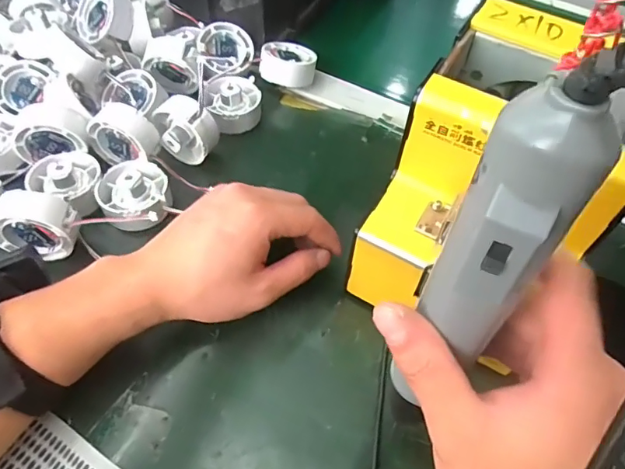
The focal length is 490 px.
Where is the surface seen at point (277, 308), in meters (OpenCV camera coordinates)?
(-0.025, 0.053, 0.348)

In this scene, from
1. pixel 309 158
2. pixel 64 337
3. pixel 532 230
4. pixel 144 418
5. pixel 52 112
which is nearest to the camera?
pixel 532 230

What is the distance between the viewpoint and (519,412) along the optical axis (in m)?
0.18

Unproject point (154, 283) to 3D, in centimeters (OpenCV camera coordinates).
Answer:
(-9.0, 2.8, 27.8)

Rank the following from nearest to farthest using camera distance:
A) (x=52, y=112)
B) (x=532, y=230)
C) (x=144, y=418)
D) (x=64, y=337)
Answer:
(x=532, y=230)
(x=64, y=337)
(x=144, y=418)
(x=52, y=112)

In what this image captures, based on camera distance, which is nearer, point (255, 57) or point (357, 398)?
point (357, 398)

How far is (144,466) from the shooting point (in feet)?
0.91

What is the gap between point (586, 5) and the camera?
61.8 centimetres

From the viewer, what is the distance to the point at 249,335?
33.3 cm

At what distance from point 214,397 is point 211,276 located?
0.08 m

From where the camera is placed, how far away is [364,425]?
11.84 inches

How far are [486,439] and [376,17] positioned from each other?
0.65m

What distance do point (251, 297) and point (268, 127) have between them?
227 mm

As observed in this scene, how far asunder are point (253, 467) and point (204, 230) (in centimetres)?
14.4

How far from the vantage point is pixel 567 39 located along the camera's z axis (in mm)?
302

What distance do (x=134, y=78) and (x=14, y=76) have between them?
105 mm

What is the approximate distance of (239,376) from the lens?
0.32 metres

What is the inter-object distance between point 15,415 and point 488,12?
374 millimetres

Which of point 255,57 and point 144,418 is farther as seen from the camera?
point 255,57

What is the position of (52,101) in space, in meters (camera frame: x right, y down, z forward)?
(-0.212, -0.109, 0.397)

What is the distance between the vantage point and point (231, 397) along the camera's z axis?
30.8 cm

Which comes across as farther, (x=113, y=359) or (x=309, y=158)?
(x=309, y=158)

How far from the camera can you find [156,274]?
28.1cm
